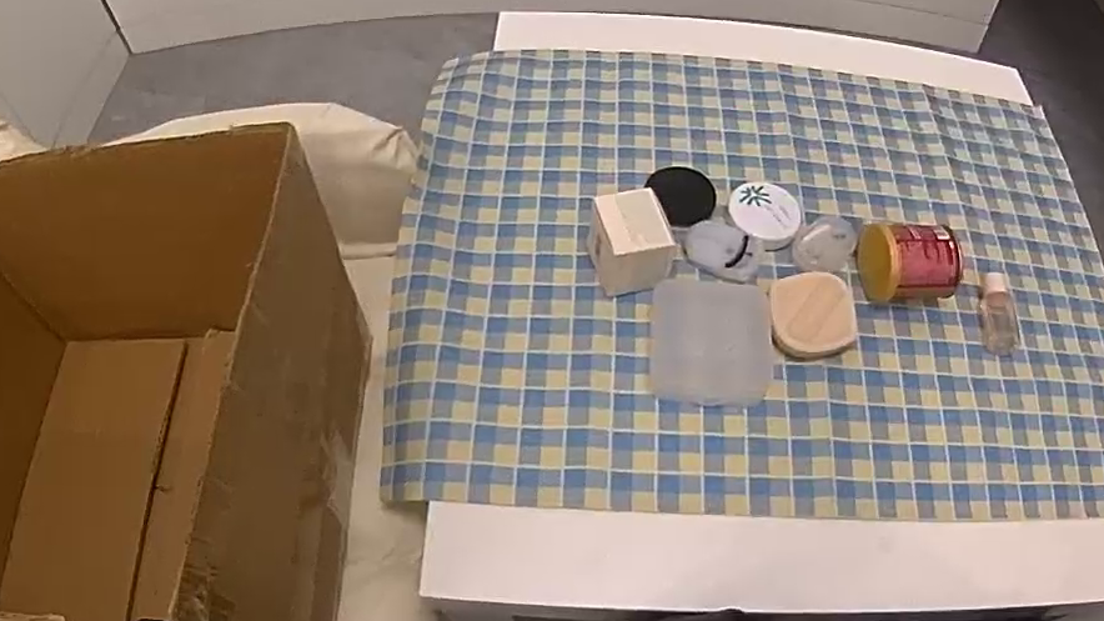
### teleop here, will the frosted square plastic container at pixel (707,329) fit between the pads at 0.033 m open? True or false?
False

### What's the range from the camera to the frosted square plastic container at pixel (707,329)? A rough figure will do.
0.50 m

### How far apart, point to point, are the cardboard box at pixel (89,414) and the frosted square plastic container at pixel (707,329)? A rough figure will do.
0.49 m

